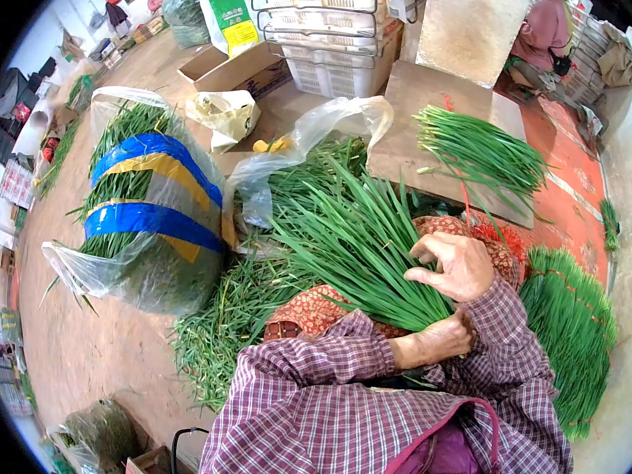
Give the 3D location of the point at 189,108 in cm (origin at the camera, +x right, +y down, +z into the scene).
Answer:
(-54.2, -53.3, 81.3)

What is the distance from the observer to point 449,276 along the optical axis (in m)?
0.26

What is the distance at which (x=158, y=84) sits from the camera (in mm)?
1401

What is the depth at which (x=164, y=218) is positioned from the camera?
443mm

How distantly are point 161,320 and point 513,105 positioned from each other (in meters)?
1.51

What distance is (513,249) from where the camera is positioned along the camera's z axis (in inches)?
27.10

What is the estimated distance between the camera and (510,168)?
1.347ft

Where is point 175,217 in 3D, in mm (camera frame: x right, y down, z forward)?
(-322, -44, 488)

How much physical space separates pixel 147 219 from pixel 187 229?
13.9 cm

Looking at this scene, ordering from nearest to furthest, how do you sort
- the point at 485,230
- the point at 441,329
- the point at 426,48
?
the point at 441,329 → the point at 426,48 → the point at 485,230

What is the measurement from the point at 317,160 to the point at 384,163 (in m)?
0.28

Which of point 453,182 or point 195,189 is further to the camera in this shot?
point 195,189

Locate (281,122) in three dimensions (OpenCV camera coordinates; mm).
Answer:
(-167, -533, 1041)

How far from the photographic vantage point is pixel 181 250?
50.6 centimetres

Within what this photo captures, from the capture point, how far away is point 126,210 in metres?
0.39

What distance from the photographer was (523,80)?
756mm

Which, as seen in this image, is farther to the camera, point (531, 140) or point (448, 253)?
point (531, 140)

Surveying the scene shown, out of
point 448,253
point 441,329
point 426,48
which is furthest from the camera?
point 426,48

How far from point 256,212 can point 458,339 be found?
0.59 meters

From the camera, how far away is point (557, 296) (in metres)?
0.52

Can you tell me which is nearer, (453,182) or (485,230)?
(453,182)

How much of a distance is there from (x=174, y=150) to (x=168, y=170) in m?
0.06

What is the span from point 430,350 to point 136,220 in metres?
0.58
